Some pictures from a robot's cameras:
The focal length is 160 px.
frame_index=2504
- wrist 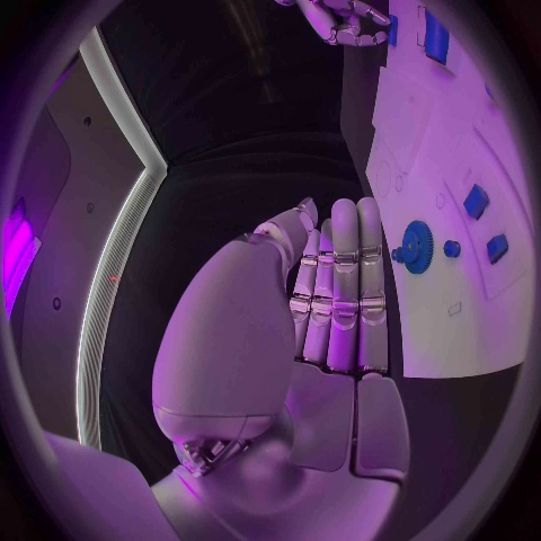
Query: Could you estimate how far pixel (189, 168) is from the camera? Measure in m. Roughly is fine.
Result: Maybe 1.15 m.
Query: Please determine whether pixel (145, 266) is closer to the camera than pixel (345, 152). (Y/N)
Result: N
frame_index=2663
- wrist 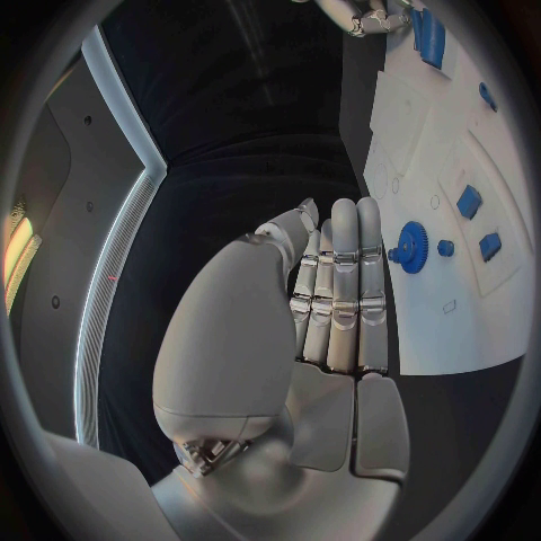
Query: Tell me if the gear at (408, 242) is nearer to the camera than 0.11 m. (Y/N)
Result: N
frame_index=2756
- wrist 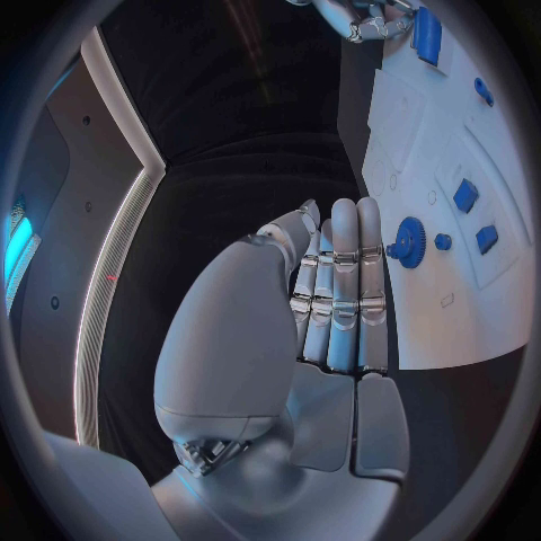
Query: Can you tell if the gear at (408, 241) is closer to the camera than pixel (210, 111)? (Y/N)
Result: Y
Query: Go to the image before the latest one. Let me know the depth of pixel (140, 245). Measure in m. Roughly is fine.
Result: Its depth is about 0.94 m.
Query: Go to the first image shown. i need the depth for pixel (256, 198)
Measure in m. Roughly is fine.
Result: It's 0.72 m away.
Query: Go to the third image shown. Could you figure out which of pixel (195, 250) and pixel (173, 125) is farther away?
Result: It would be pixel (173, 125).
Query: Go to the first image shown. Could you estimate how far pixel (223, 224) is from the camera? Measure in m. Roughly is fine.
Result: Depth: 0.72 m.
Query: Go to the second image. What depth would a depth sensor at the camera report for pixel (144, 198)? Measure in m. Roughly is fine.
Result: The depth is 1.12 m.
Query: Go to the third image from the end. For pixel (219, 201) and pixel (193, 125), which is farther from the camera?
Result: Pixel (193, 125) is farther.
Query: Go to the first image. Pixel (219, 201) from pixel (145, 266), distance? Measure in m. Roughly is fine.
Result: It's about 0.63 m.
